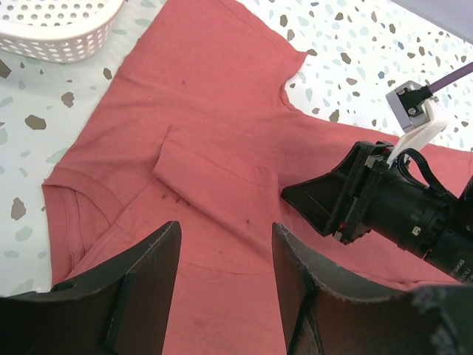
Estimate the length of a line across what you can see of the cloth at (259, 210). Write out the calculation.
Actual size ≈ 33.2 cm
Edge pixels: (165, 340), (324, 121)
Apparent size = √((324 − 165)² + (340 − 121)²) = 271 px
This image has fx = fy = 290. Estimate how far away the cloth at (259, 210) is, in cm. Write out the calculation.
Depth = focal length × actual size ÷ apparent size = 290 × 33.2 ÷ 271 = 35.5 cm
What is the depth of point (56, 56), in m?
0.275
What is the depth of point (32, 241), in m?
0.269
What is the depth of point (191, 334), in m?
0.304
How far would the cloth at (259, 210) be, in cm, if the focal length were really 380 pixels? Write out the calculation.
Depth = focal length × actual size ÷ apparent size = 380 × 33.2 ÷ 271 = 46.6 cm
